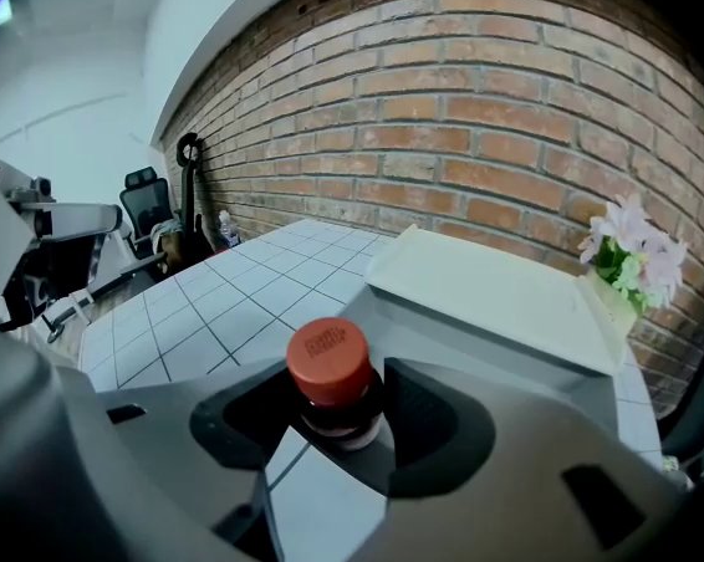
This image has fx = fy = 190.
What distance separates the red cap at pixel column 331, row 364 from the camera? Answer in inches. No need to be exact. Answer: 3
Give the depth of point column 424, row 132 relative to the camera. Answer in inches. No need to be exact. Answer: 11
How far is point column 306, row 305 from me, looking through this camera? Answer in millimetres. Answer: 239
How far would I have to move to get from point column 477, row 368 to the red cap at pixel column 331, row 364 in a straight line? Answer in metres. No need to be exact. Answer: 0.16
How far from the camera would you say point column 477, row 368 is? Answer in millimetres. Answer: 156
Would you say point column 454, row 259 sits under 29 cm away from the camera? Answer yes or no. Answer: Yes
